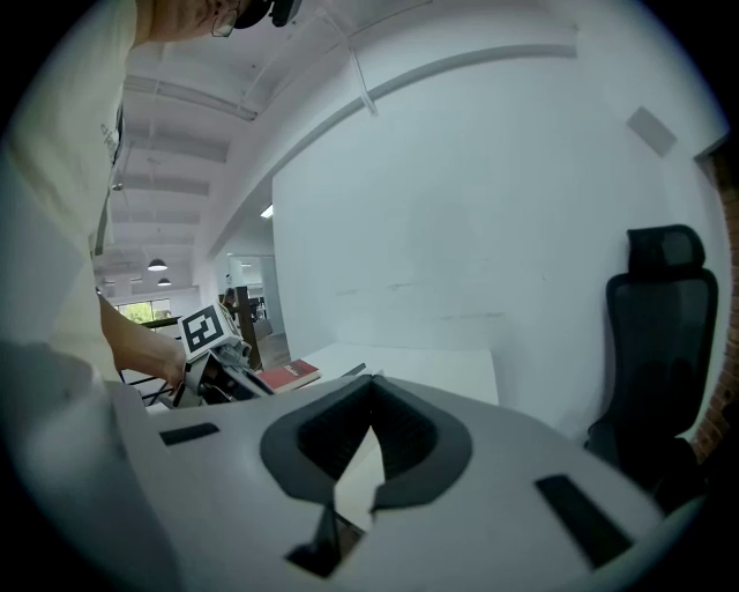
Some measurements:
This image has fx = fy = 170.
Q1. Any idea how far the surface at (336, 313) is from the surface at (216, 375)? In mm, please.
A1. Between the surface at (336, 313) and the surface at (216, 375), the distance is 794 mm.

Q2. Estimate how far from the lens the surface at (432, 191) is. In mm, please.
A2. The camera is separated from the surface at (432, 191) by 618 mm.

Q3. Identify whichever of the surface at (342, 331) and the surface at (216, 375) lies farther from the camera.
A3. In this photo, of the surface at (342, 331) and the surface at (216, 375), the more distant one is the surface at (342, 331).

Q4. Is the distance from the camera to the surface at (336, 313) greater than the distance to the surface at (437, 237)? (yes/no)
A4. Yes.

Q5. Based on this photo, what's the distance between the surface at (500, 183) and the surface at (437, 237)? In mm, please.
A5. The surface at (500, 183) and the surface at (437, 237) are 318 mm apart.

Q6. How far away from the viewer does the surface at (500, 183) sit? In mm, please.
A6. In this image, the depth of the surface at (500, 183) is roughly 479 mm.

